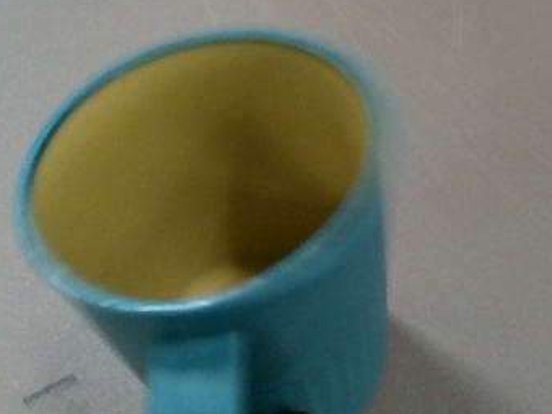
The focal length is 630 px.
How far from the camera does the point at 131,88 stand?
155 millimetres

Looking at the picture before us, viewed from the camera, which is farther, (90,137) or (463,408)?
(463,408)

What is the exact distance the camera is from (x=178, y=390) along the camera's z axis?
114 mm

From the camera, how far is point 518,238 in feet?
0.727

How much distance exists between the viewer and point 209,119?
169 millimetres

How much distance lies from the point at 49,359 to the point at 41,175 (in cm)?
11.5

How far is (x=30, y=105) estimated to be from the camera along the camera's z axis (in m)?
0.344

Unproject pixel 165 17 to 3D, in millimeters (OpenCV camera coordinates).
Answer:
(-65, -111, 374)

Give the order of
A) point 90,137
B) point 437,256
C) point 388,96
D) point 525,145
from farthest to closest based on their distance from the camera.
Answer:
point 388,96, point 525,145, point 437,256, point 90,137

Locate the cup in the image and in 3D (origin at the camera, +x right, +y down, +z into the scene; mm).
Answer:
[222,229], at (-17, 7, 195)

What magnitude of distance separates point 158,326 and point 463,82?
0.207 meters

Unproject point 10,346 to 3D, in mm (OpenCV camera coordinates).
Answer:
(-101, 53, 238)

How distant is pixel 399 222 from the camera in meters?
0.237

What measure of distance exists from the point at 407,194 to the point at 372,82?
6.1cm

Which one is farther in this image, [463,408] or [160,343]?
[463,408]

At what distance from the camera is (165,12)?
0.378m

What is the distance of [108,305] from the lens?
0.394ft

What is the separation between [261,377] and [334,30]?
0.770ft
